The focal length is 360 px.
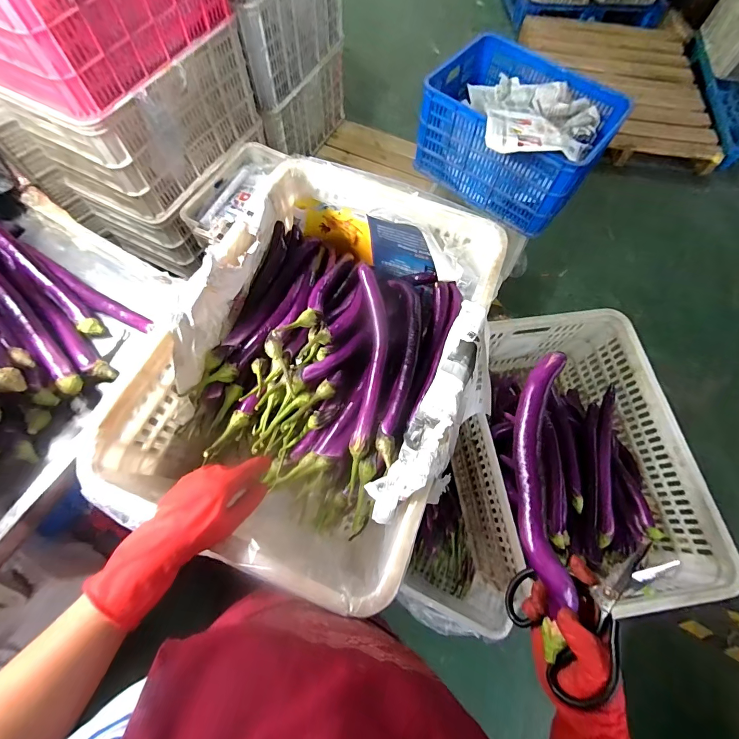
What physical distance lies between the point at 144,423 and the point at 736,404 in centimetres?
209.7

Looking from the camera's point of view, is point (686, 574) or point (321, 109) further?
point (321, 109)

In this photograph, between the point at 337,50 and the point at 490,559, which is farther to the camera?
the point at 337,50

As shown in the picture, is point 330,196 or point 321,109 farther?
point 321,109

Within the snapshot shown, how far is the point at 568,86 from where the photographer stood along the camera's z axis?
1.31 m

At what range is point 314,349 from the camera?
0.60 m

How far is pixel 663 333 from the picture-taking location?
1.86 m

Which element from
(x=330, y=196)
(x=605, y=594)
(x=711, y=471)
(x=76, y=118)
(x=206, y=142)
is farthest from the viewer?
(x=711, y=471)

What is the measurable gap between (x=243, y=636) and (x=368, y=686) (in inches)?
3.55

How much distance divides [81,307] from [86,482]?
0.33 meters

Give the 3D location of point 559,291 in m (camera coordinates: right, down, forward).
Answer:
(0.881, -0.364, 1.689)

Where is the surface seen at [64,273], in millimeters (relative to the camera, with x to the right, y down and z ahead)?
(-519, -163, 620)

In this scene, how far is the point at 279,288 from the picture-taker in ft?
2.13

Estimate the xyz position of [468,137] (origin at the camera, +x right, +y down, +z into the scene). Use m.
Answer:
(0.347, -0.812, 1.272)

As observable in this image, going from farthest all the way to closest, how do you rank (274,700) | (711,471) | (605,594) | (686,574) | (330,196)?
(711,471), (686,574), (330,196), (605,594), (274,700)

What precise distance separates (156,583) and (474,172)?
1487 millimetres

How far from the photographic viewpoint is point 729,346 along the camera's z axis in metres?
1.61

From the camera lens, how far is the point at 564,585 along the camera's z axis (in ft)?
1.22

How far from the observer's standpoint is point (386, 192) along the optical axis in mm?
655

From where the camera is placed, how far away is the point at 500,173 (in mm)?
1291

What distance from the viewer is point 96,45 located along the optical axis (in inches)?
31.84

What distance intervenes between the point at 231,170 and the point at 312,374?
1.11 metres

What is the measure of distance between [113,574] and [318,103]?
185.7 cm
